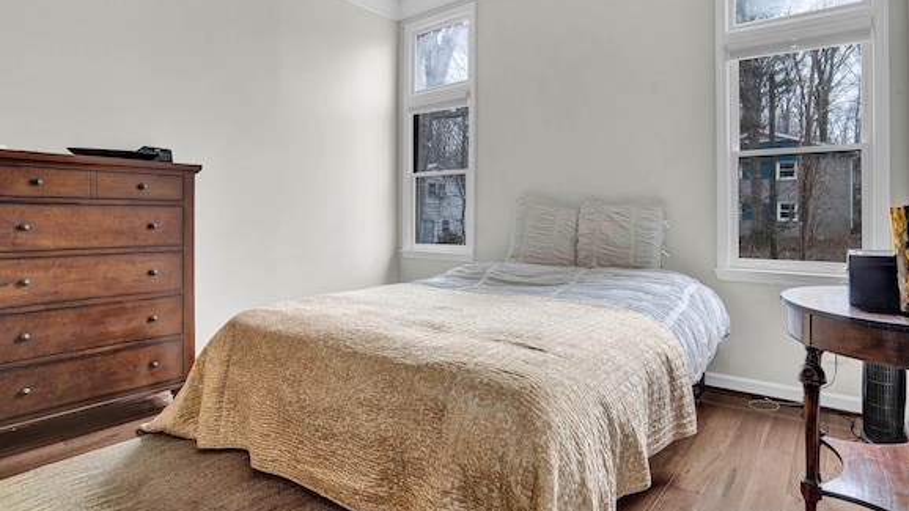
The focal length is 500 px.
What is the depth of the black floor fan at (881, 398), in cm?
213.3
